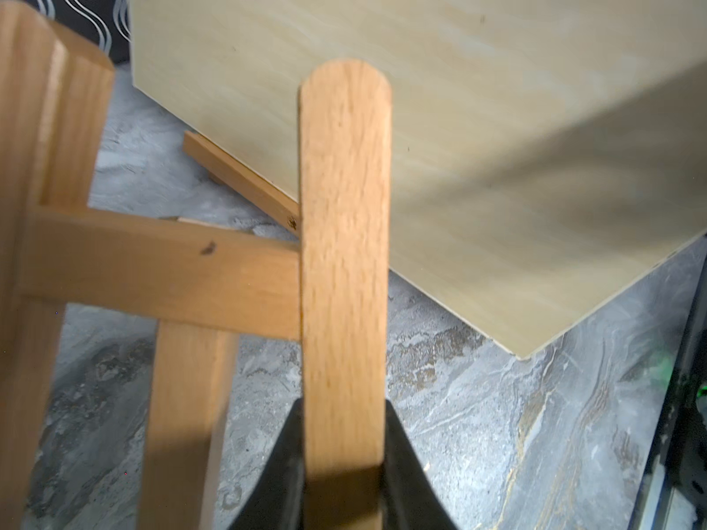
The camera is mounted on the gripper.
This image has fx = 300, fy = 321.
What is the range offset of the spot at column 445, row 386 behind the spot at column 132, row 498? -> By about 0.073 metres.
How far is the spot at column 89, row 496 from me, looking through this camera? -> Depth: 0.206 metres.
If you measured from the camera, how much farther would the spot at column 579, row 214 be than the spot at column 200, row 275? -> It's 0.109 metres farther away.
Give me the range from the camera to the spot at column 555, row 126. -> Looks like 0.165 metres.
